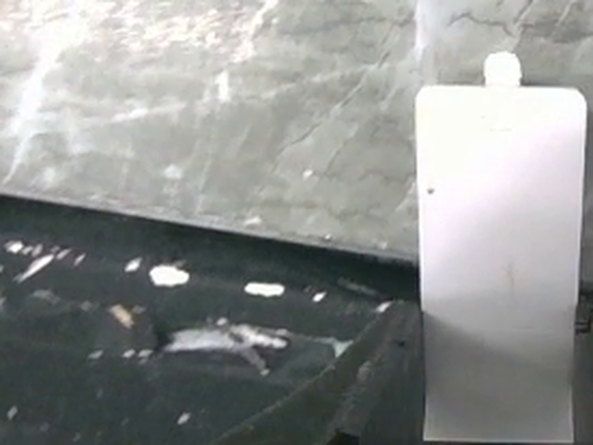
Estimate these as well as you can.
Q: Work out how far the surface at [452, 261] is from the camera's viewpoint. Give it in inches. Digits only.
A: 5.6
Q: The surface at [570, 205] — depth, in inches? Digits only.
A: 5.3
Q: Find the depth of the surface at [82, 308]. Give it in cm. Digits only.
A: 17.8
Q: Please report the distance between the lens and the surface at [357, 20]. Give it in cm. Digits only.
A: 14.5
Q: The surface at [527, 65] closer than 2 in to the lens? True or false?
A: False
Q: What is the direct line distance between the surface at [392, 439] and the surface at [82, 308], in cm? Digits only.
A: 8.5
